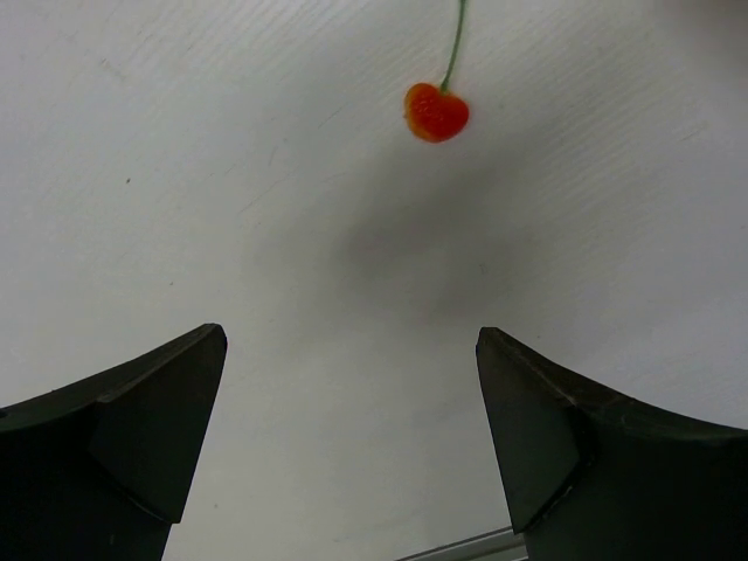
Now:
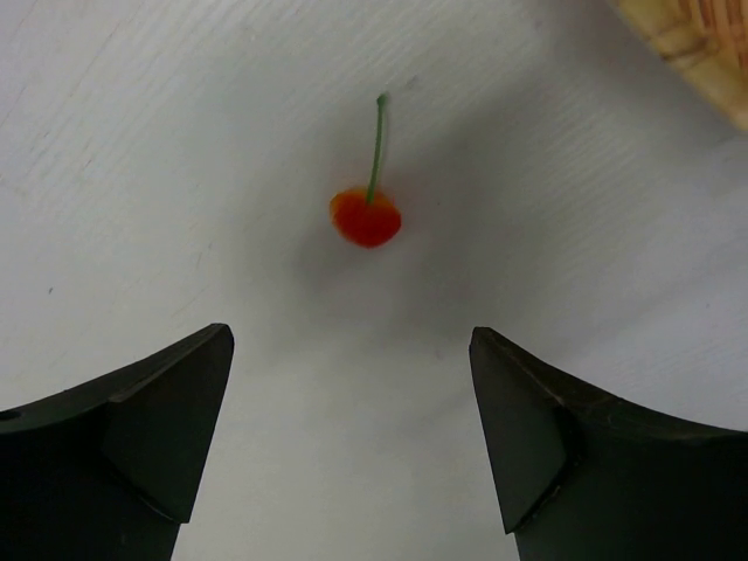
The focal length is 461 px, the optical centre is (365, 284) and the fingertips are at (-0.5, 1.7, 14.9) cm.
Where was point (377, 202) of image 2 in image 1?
[450, 94]
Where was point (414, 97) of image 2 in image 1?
out of view
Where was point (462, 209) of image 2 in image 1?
[523, 112]
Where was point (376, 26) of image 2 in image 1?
out of view
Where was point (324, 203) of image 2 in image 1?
[398, 98]
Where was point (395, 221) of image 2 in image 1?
[464, 114]
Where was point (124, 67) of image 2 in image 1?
out of view
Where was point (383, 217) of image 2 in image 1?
[454, 109]
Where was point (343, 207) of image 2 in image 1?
[419, 95]
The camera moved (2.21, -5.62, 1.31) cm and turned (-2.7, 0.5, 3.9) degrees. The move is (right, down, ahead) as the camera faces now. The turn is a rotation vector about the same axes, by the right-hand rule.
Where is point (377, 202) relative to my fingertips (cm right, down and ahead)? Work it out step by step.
Same point in image 1: (450, 94)
Lens distortion: small
Without the rotation = (450, 94) rotated by (2.7, -0.5, -3.9) degrees = (433, 63)
Disparity in y = 63 − 202 = -139 px
Pixels from centre = 63 − 284 = -221 px
Depth = (focal length × move down − pixels from centre × move ahead) / disparity = (461 × (-5.62) − (-221) × 1.31) / (-139) = (-2590.82 − (-289.51)) / (-139) = -2301.31 / (-139) = 16.6 cm
Right of the camera = (x − centre x) × depth / focal length = (377 − 365) × 16.6 / 461 = 0.4 cm
Down from the camera = (y − centre y) × depth / focal length = (202 − 284) × 16.6 / 461 = -3.0 cm
Offset = (right, down, depth) − fingertips = (0.4, -3.0, 16.6) − (-0.5, 1.7, 14.9) = (0.9, -4.7, 1.7) cm
Between the fingers? no
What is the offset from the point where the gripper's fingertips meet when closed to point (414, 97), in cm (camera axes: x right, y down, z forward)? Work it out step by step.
Same point in image 1: out of view, so can't triangulate
Depth by eye ≈ 15.1 cm
Right of the camera = (x − centre x) × depth / focal length = (414 − 365) × 15.1 / 461 = 1.6 cm
Down from the camera = (y − centre y) × depth / focal length = (97 − 284) × 15.1 / 461 = -6.1 cm
Offset = (right, down, depth) − fingertips = (1.6, -6.1, 15.1) − (-0.5, 1.7, 14.9) = (2.1, -7.8, 0.2) cm
Between the fingers? no
